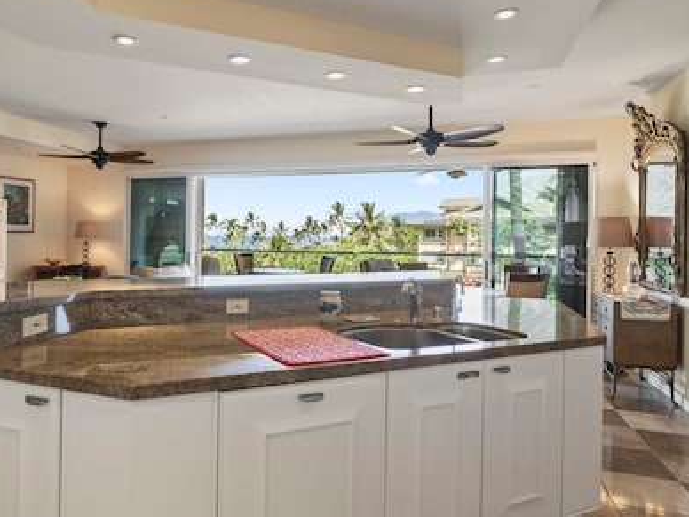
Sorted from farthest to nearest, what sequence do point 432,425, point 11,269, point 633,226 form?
point 11,269, point 633,226, point 432,425

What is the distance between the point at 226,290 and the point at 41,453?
3.43 ft

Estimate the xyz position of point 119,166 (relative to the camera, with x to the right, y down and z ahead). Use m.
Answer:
(-3.22, -1.32, 7.48)

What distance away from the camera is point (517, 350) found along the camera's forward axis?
2123mm

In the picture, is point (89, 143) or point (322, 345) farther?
point (89, 143)

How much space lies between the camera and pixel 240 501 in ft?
5.12

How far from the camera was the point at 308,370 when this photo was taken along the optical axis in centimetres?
166

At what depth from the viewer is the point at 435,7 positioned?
273 cm

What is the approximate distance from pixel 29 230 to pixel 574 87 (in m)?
6.72

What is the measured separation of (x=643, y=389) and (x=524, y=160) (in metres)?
2.56

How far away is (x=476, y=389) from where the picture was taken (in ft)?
6.66

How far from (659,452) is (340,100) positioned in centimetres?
356

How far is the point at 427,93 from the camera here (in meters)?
3.87

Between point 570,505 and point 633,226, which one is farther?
point 633,226

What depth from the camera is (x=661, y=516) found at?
9.17 ft

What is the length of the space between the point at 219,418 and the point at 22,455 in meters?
0.58

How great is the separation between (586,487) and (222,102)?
13.7ft

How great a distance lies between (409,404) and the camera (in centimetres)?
187

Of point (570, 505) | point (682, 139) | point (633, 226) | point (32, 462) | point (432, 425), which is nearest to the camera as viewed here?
point (32, 462)

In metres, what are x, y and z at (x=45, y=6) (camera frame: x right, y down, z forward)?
(-1.28, -1.08, 2.18)

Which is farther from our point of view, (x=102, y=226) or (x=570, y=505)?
(x=102, y=226)

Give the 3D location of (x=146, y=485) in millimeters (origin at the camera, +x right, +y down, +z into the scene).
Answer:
(-528, 603, 1422)

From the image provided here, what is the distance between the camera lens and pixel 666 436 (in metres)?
3.94
